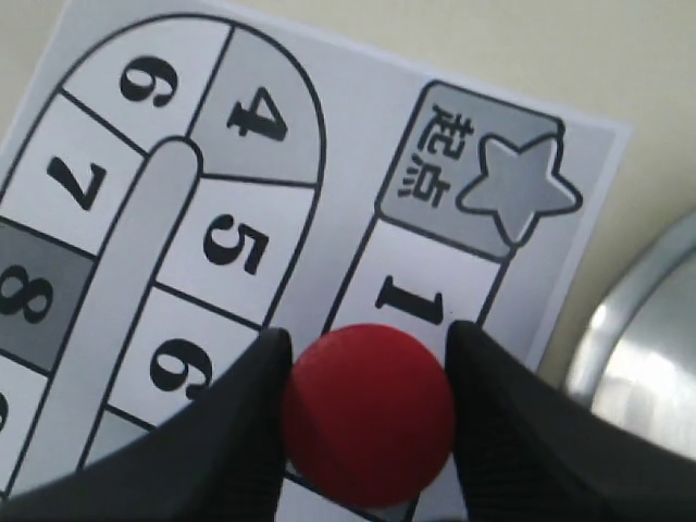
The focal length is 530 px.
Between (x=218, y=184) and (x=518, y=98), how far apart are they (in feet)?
0.36

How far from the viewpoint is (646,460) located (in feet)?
0.20

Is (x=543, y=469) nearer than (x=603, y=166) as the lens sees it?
Yes

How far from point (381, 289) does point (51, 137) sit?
14.0 centimetres

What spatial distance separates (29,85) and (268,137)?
0.328 ft

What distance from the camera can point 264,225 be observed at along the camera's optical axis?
191mm

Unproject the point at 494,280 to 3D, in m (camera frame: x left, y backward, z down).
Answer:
(-0.048, -0.176, 0.013)

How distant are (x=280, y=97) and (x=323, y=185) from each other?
3.7 cm

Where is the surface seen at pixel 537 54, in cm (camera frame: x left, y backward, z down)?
(-6.4, -18.3, -6.3)

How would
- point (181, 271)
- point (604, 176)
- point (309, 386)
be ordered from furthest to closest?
point (181, 271), point (604, 176), point (309, 386)

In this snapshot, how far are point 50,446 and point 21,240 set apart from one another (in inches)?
3.01

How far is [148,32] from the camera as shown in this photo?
0.21 metres

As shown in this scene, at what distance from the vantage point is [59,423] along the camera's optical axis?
0.20 meters

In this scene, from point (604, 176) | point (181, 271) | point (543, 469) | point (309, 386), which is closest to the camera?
point (543, 469)

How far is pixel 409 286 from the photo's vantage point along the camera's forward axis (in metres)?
0.18

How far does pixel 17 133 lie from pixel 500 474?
0.699ft

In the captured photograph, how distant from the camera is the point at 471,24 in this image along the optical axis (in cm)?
18.7

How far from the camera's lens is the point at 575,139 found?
6.97 inches

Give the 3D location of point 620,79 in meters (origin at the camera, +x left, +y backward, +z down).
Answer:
(-0.090, -0.177, -0.052)

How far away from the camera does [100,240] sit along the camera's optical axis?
0.20 metres

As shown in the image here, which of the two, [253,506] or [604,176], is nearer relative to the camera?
[253,506]

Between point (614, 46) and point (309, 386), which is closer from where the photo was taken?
point (309, 386)

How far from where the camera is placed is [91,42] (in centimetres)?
21.0
